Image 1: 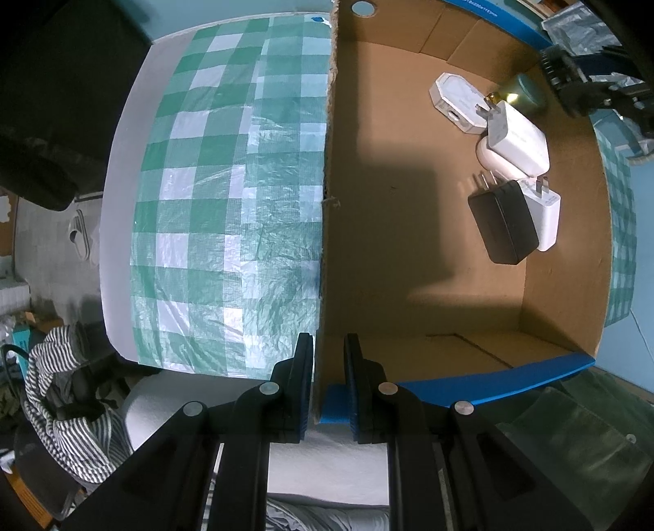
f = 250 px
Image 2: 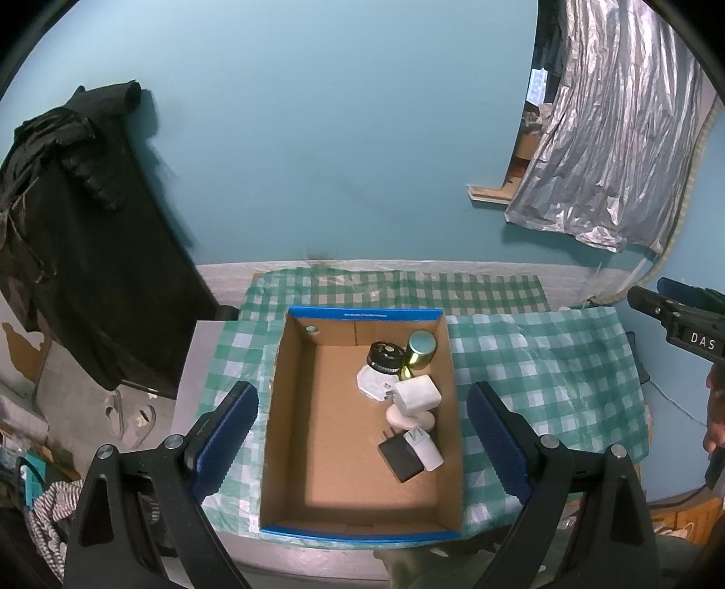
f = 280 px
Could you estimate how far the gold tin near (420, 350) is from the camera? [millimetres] 399 mm
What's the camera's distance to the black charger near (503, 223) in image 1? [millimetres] 160 mm
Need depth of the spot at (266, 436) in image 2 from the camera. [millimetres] 279 mm
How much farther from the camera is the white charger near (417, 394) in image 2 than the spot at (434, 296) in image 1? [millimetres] 167 mm
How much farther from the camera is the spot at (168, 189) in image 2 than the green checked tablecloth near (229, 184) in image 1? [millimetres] 504 mm
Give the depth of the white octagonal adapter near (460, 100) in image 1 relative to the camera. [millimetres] 165 mm
